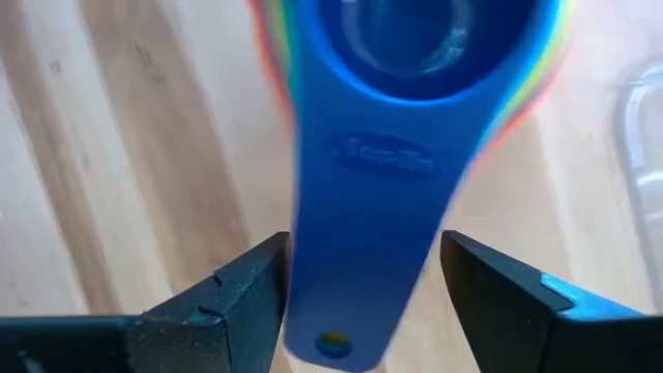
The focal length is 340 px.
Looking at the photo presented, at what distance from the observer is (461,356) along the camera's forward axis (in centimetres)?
15.4

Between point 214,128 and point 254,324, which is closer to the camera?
point 254,324

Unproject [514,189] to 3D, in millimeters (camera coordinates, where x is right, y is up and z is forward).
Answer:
(77, 0, 145)

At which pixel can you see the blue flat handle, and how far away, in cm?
(363, 208), 8.2 cm

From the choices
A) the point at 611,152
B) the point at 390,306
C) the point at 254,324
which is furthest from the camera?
the point at 611,152

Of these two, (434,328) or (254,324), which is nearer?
(254,324)

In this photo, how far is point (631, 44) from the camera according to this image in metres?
0.137

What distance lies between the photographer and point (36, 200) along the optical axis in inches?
6.15

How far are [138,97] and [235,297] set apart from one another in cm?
12.7

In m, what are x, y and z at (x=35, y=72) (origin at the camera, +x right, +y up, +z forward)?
(-0.136, 0.052, 0.150)

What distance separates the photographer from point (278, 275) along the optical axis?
3.39 inches

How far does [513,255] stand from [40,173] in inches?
8.63

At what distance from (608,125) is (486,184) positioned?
0.056 m

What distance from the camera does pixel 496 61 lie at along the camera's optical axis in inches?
2.87

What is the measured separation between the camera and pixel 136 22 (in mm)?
146

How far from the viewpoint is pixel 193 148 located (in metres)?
0.150

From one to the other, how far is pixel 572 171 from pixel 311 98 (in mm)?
128

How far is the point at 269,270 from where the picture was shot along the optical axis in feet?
0.263
